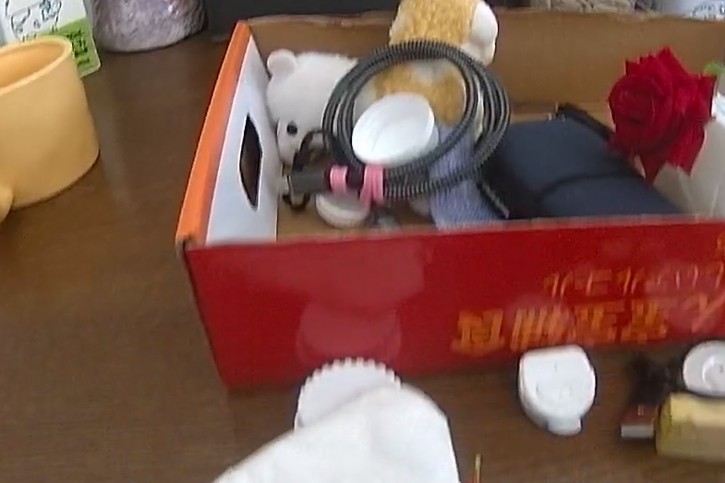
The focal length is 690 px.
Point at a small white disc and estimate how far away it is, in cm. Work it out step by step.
Pixel: (557, 385)
Opposite edges: (557, 346), (557, 435)
Span in pixels = 435 - 346 = 89 px
True span ≈ 3.2 cm
Depth = focal length · true span / span in pixels = 690 · 3.2 / 89 = 24.8 cm
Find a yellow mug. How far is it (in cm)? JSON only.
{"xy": [15, 134], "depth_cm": 34.4}
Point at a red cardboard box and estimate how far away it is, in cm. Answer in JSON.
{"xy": [550, 282], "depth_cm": 22.6}
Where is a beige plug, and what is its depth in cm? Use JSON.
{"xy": [703, 427], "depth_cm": 21.3}
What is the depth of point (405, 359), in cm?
25.1
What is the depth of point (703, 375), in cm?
24.1
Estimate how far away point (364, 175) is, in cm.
31.1
